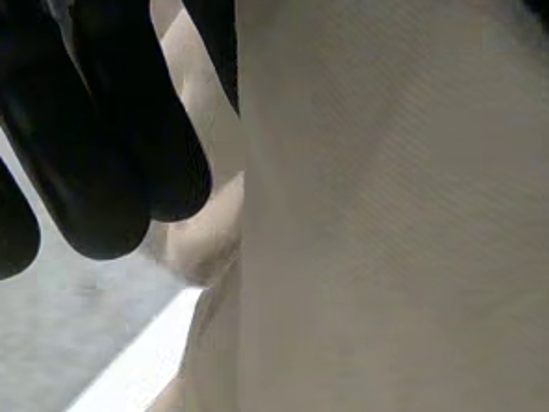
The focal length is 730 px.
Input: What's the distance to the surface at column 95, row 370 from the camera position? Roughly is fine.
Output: roughly 73 cm
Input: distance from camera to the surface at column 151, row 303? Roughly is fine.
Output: roughly 78 cm
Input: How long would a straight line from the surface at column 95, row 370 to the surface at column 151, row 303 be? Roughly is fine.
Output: roughly 10 cm
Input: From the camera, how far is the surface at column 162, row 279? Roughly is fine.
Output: roughly 80 cm
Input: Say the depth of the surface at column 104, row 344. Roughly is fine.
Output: roughly 75 cm
